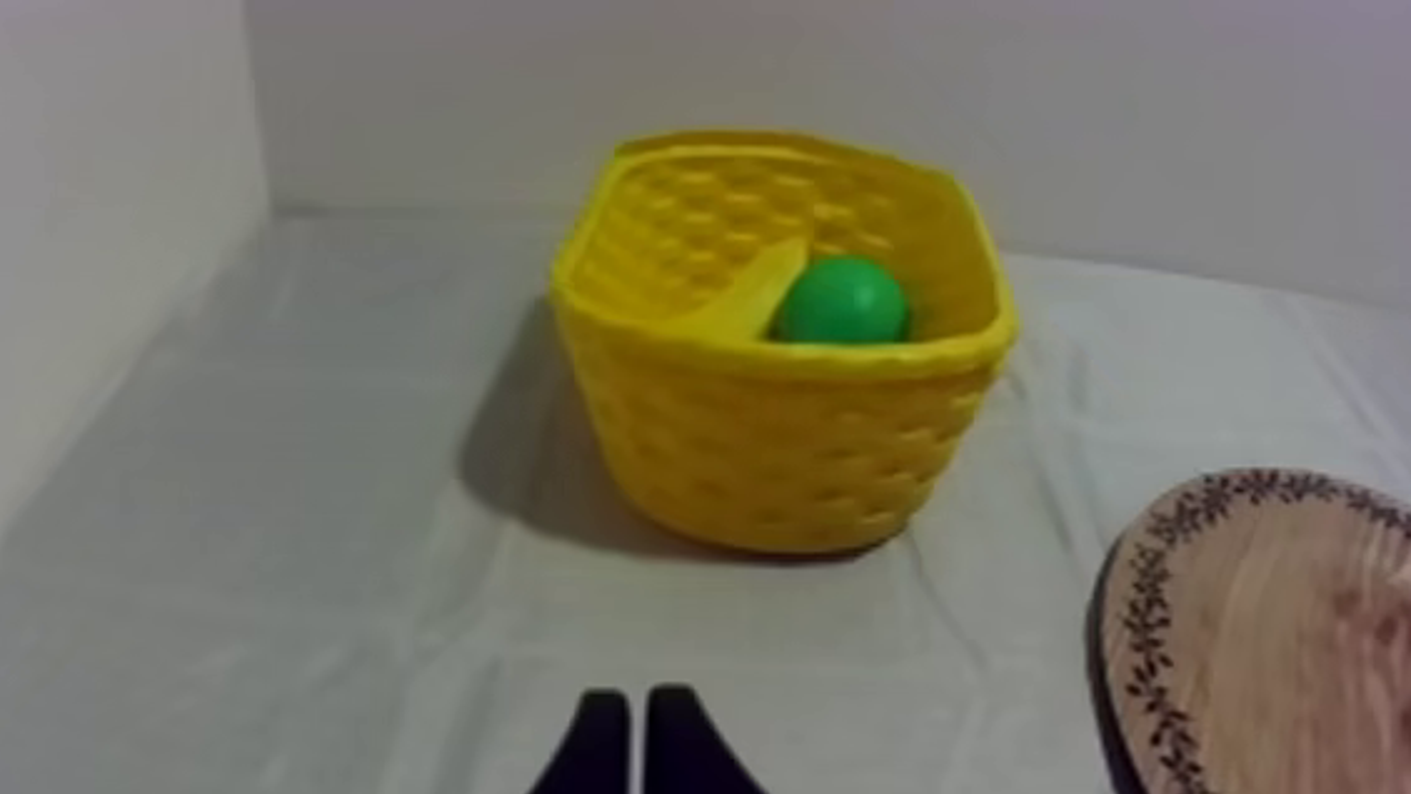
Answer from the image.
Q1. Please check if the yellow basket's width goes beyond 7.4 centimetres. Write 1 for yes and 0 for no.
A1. 1

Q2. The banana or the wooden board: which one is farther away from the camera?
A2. the banana

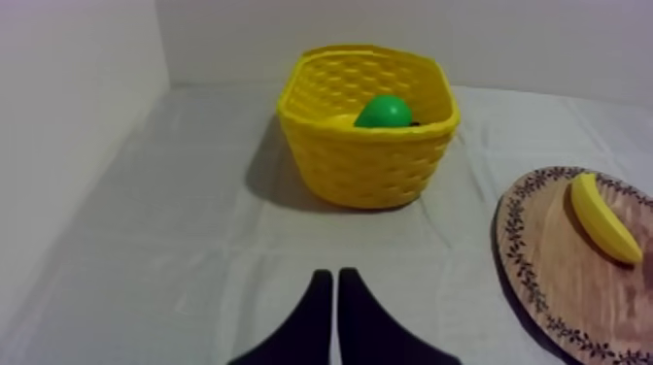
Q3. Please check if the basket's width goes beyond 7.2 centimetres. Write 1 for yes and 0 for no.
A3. 1

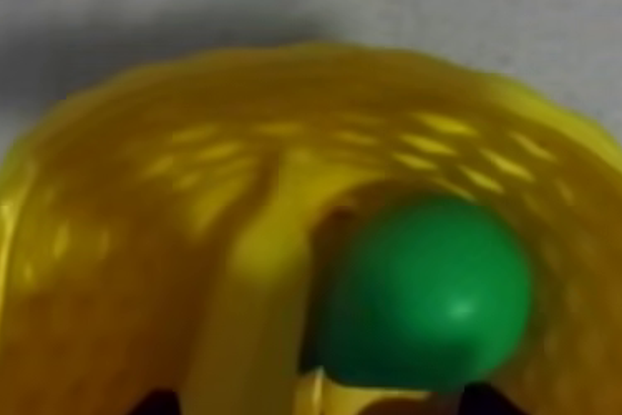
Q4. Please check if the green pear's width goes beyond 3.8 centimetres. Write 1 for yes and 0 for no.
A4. 1

